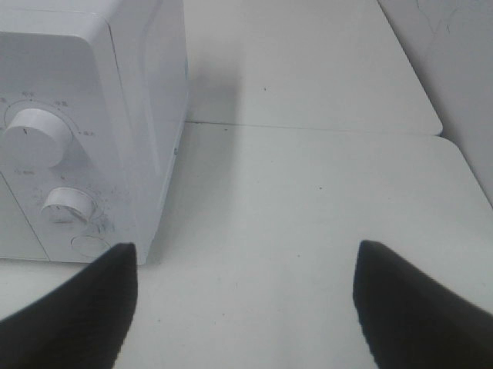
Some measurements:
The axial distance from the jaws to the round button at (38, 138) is 5.3 in.
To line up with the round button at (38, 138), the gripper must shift left.
